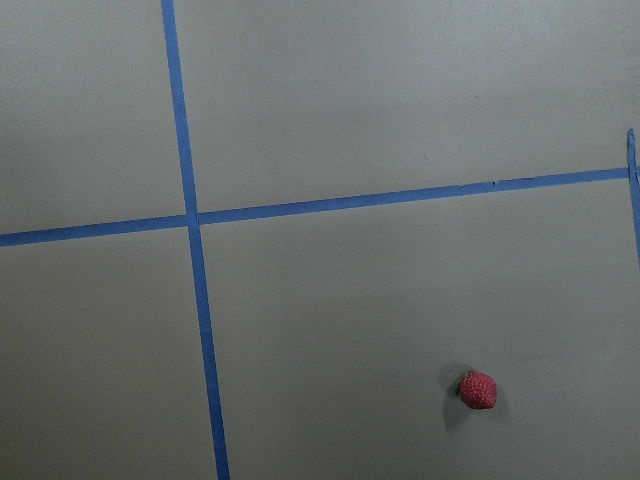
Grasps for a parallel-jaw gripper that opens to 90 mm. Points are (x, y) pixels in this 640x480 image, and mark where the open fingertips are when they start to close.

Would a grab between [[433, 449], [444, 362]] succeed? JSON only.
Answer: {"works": false, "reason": "misses"}

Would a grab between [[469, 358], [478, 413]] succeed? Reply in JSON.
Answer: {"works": true}

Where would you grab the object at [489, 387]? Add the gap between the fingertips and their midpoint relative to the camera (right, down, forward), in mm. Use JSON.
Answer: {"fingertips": [[454, 411], [489, 362]], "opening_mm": 53, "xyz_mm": [132, 126, 405]}

